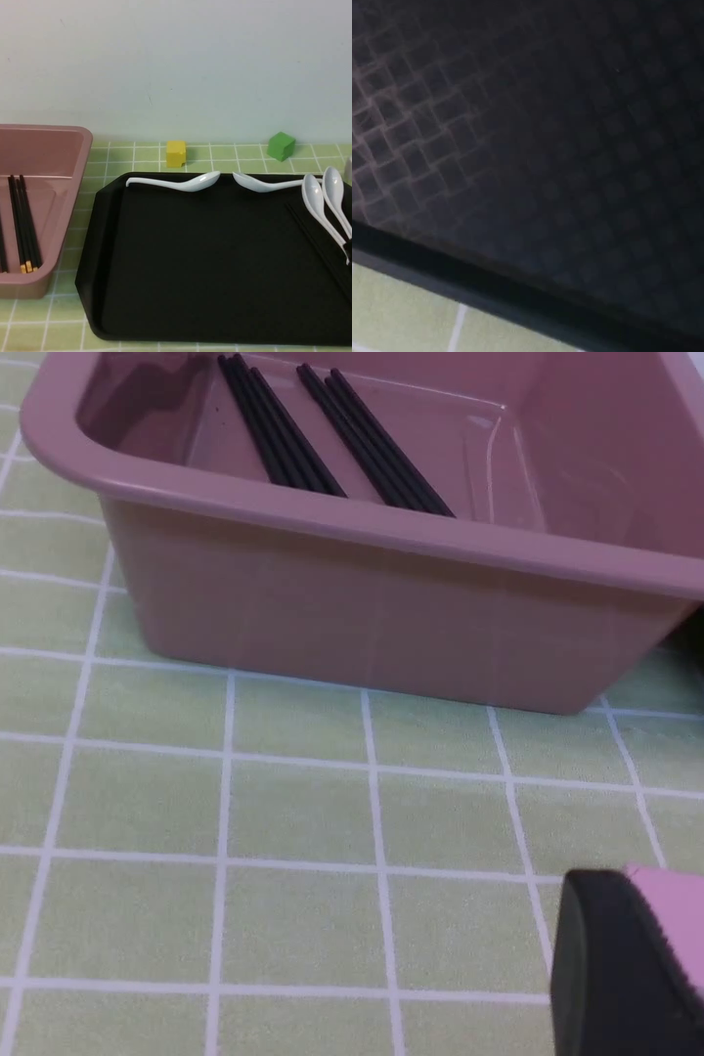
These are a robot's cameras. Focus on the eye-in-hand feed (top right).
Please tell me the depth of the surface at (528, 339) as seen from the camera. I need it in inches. The camera is 9.0 in from the surface at (528, 339).
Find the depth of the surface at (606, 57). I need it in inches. Roughly 8.5 in from the viewpoint.
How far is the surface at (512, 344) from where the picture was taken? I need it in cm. The depth is 23.1 cm.
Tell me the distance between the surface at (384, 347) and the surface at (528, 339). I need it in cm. Approximately 5.7 cm.
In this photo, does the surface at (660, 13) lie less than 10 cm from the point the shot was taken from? No.
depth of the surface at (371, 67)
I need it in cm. The surface at (371, 67) sits about 23.4 cm away.
